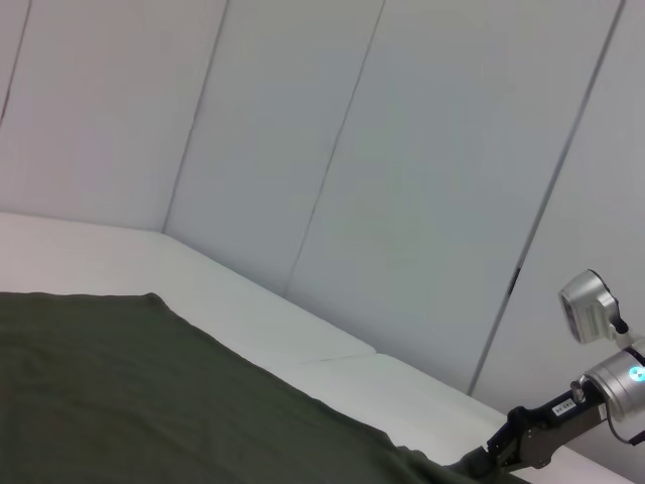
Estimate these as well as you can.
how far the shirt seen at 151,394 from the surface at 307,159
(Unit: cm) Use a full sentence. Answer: Taking depth into account, the shirt seen at 151,394 and the surface at 307,159 are 63.6 cm apart.
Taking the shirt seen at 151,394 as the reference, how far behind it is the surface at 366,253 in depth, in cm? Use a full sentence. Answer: The surface at 366,253 sits deeper in the scene than the shirt seen at 151,394, by 47.6 cm.
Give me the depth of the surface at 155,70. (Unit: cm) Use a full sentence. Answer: Relative to the camera, the surface at 155,70 sits at a depth of 113.6 cm.
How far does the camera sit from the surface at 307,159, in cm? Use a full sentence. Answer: The camera sees the surface at 307,159 at a depth of 111.0 cm.
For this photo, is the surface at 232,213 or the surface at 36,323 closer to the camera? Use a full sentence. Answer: Of the surface at 232,213 and the surface at 36,323, the lower depth value goes to the surface at 36,323.
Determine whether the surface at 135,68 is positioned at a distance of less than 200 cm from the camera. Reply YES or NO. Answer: YES.
